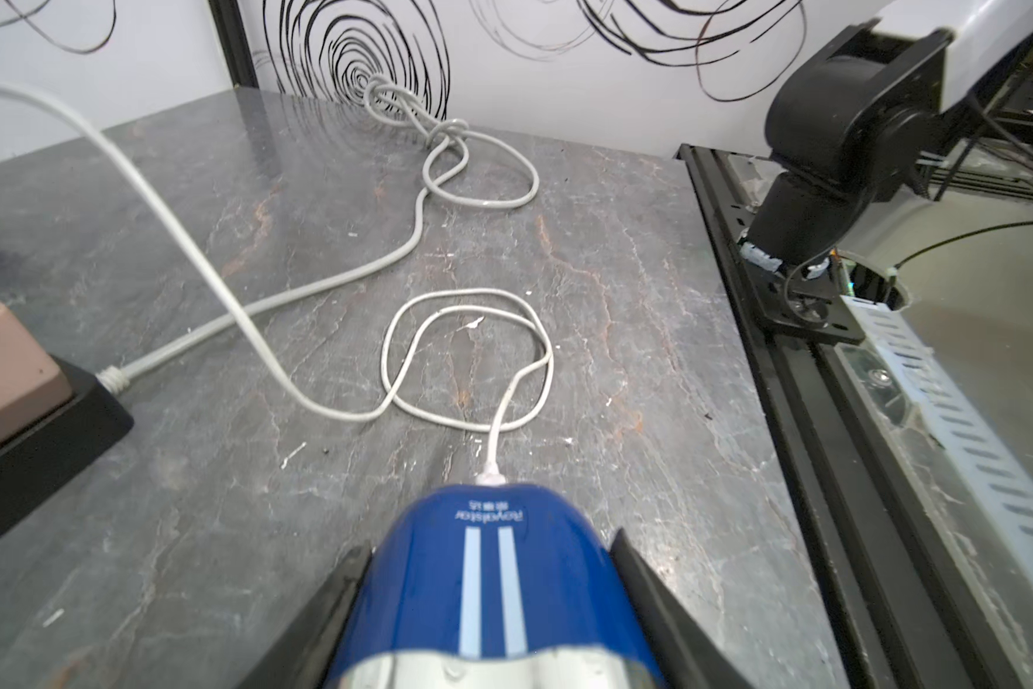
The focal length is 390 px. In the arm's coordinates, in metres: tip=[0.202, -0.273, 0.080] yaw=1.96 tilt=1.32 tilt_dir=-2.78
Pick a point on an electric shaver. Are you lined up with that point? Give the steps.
Electric shaver: pixel (489, 582)
Going straight down, the gripper lands at: (489, 563)
Offset right in the image ≈ -0.003 m
Offset up in the image ≈ -0.012 m
Image right, in the arm's axes = (cos(yaw), sin(yaw)) = (cos(1.96), sin(1.96)) = (-0.379, 0.925)
Image up, in the arm's axes = (-sin(yaw), cos(yaw)) = (-0.925, -0.379)
Move = offset right * image right + offset up * image up = -0.003 * (-0.379, 0.925) + (-0.012) * (-0.925, -0.379) = (0.012, 0.002) m
Target = tip + move = (0.202, -0.273) + (0.012, 0.002) = (0.214, -0.271) m
Length of the move = sqrt(0.012^2 + 0.002^2) = 0.012 m
Lined up (within 0.02 m)? 0.012 < 0.02, so yes
